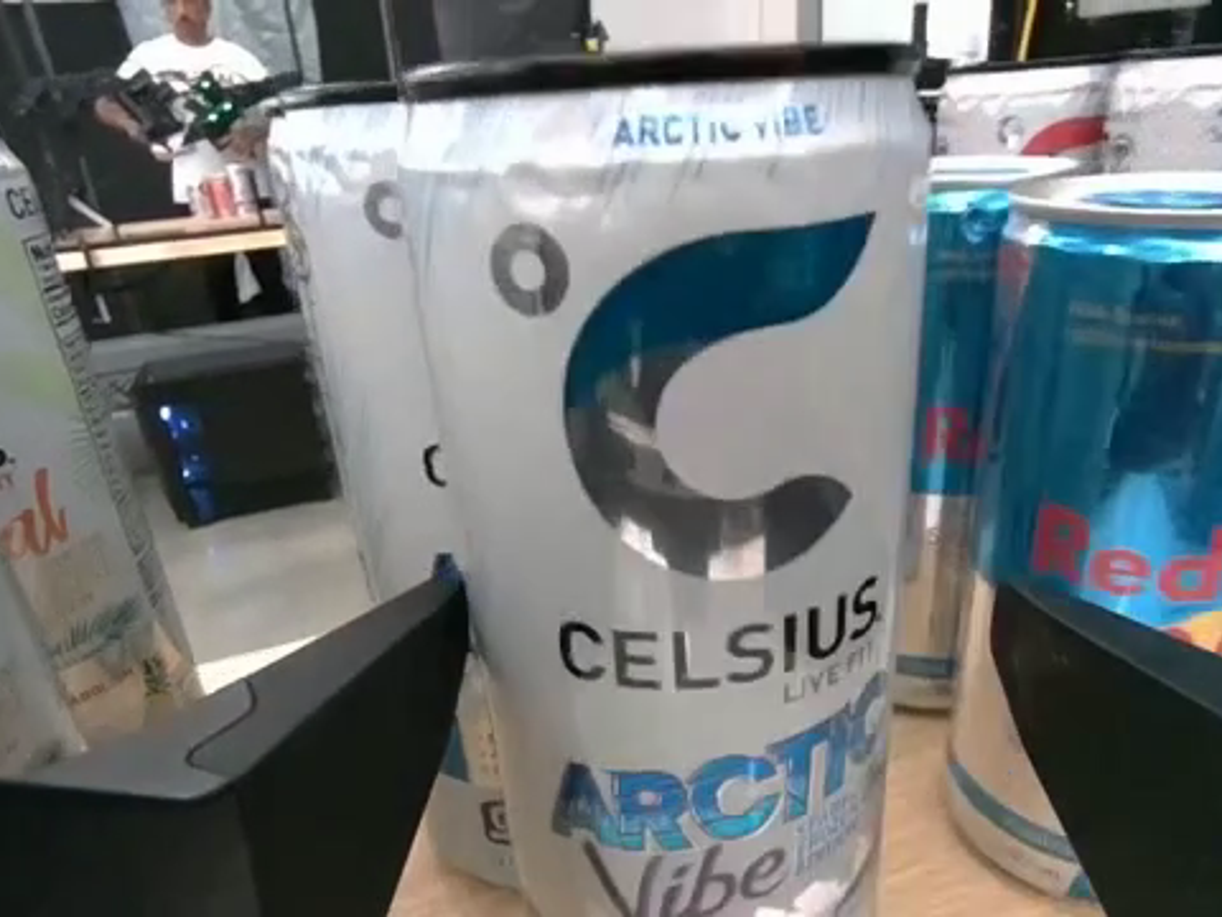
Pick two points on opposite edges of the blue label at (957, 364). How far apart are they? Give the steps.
Physical size ≈ 6.2 cm
Edges: (950, 492), (968, 192)
Size in the image = √((968 - 950)² + (492 - 192)²) = 301 px
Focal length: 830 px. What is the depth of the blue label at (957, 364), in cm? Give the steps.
Depth = focal length × physical size / size in the image = 830 × 6.2 / 301 = 17.1 cm
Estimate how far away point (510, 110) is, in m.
0.072
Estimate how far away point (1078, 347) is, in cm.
12.3
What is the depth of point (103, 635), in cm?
17.5
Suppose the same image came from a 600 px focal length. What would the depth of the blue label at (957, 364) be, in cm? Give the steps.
Depth = focal length × physical size / size in the image = 600 × 6.2 / 301 = 12.4 cm
